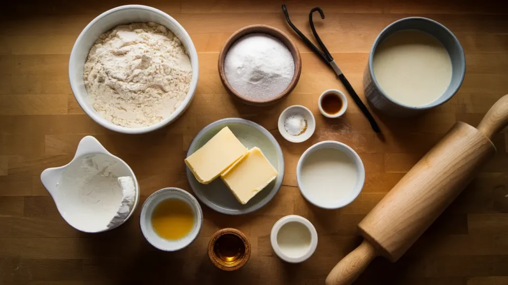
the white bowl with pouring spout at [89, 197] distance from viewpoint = 0.711 m
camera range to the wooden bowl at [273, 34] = 0.737 m
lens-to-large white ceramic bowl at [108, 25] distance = 0.710 m
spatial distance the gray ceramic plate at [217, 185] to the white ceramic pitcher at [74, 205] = 0.230 m
